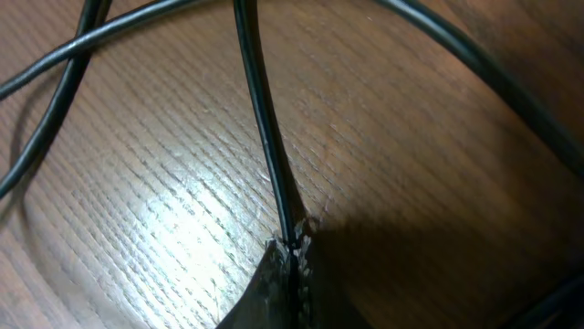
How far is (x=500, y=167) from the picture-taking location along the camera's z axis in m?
0.088

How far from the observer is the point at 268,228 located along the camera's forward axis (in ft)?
0.326

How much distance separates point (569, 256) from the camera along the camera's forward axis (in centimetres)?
8.5

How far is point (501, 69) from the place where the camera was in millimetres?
87

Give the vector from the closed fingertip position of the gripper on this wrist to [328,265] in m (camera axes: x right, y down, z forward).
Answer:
(0.013, -0.002, 0.001)

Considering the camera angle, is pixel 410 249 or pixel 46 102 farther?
pixel 46 102

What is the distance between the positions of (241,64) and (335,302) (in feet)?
0.258

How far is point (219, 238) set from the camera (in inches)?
4.03

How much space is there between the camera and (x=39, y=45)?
11.5 centimetres

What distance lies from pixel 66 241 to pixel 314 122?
10.5 centimetres

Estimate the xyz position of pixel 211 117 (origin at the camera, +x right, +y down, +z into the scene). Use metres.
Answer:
(-0.027, -0.016, 0.103)

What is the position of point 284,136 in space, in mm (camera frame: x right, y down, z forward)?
(-2, -9, 99)

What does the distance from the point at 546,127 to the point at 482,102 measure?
0.060 feet

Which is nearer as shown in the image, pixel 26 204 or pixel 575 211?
pixel 575 211

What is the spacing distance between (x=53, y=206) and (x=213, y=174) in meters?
0.068

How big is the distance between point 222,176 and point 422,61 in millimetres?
75

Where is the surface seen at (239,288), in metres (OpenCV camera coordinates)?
(-0.017, 0.043, 0.101)

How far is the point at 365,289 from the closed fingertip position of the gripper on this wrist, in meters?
0.025

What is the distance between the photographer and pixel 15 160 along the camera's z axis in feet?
0.385

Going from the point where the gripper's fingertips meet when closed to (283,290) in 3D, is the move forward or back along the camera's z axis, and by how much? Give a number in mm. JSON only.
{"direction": "back", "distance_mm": 22}

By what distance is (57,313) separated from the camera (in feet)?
0.372

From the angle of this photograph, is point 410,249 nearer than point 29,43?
Yes

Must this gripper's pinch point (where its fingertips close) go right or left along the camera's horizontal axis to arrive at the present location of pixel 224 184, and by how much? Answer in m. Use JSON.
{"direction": "left", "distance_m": 0.022}

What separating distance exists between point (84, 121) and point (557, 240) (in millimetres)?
163

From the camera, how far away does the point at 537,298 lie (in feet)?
0.282
